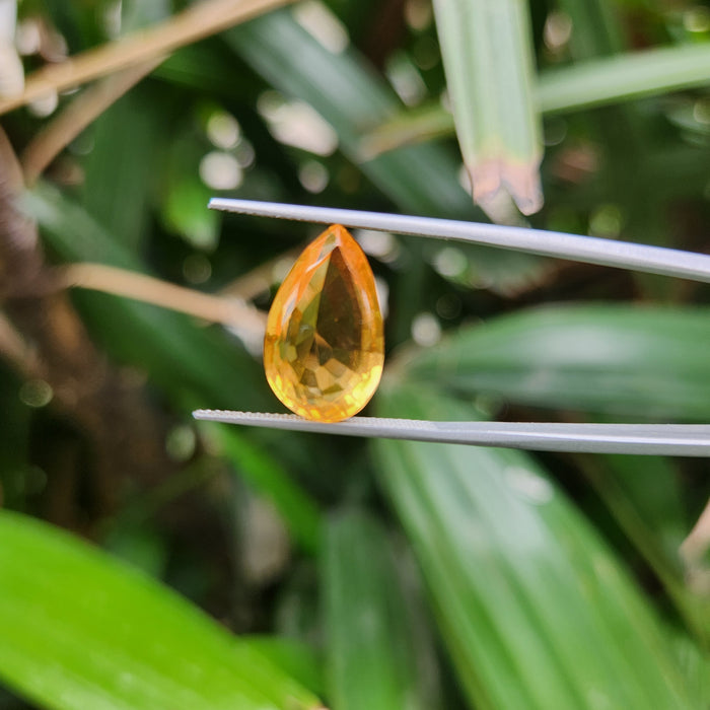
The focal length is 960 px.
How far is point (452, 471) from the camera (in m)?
0.206
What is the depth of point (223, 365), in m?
0.250
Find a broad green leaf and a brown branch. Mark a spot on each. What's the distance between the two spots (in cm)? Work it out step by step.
Broad green leaf: pixel (358, 116), depth ~ 22.8 cm
Brown branch: pixel (79, 118), depth ~ 23.8 cm
Gap across the image ~ 6.9 cm
Depth gap = 23.8 - 22.8 = 1.0 cm
Straight-line distance = sqrt(gap across the image**2 + depth gap**2) = sqrt(6.9**2 + 1.0**2) = 7.0 cm
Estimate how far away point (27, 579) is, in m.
0.183
